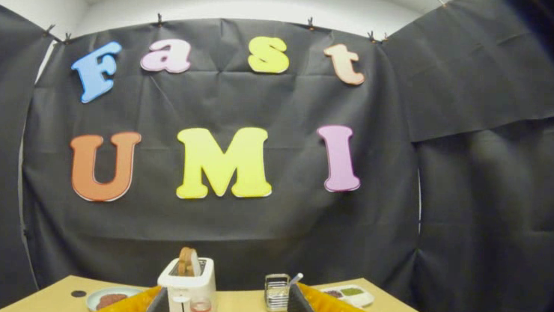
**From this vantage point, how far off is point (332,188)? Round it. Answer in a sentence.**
From the lens, point (332,188) is about 93 centimetres away.

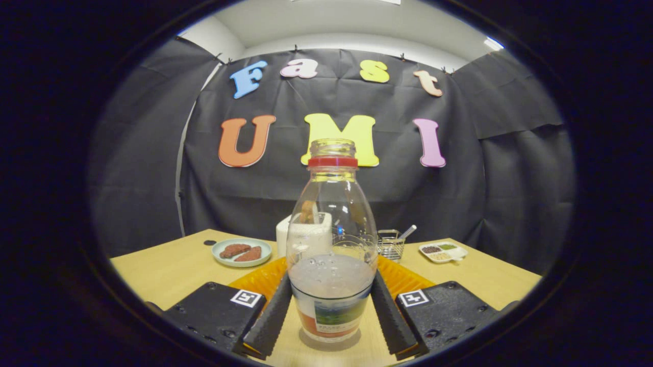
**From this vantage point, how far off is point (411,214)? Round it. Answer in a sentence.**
From the lens, point (411,214) is about 69 centimetres away.

